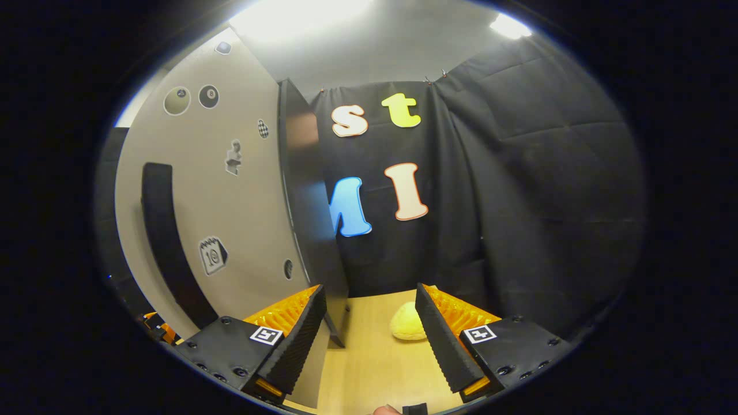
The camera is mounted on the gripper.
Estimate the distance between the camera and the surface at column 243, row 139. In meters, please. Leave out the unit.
0.216

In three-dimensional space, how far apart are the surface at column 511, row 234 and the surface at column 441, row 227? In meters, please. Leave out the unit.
0.339

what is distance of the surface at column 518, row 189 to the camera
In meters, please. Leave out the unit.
0.516

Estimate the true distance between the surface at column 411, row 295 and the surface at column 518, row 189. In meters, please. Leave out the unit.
0.658

